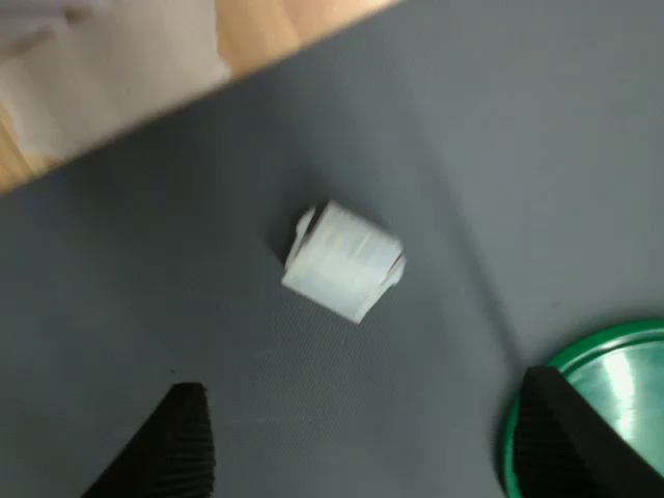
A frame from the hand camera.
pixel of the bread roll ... Bread roll not visible
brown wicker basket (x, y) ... Not in this picture
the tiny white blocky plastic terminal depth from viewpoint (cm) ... 16.4
